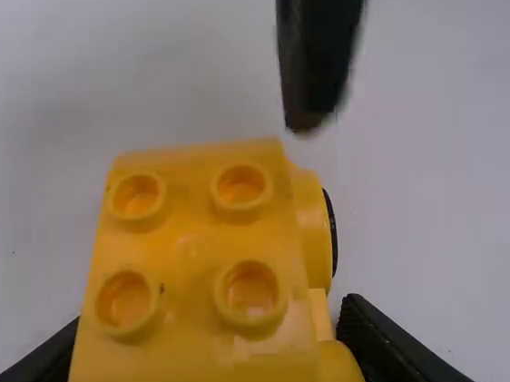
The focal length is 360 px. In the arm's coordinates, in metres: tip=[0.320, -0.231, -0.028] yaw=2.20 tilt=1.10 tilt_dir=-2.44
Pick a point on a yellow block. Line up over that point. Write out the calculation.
Yellow block: pixel (188, 285)
Where the gripper would land: (229, 317)
Offset right in the image ≈ 0.000 m
Offset up in the image ≈ -0.010 m, ignoring height (the point only appears above the landing spot because of the viewpoint)
Image right, in the arm's axes = (cos(yaw), sin(yaw)) = (cos(2.20), sin(2.20)) = (-0.589, 0.808)
Image up, in the arm's axes = (-sin(yaw), cos(yaw)) = (-0.808, -0.589)
Move = offset right * image right + offset up * image up = 0.000 * (-0.589, 0.808) + (-0.010) * (-0.808, -0.589) = (0.008, 0.006) m
New position = tip + move = (0.320, -0.231) + (0.008, 0.006) = (0.328, -0.225) m
Distance to move = sqrt(0.008^2 + 0.006^2) = 0.010 m
Already lined up (within 0.02 m)? 0.010 < 0.02, so yes
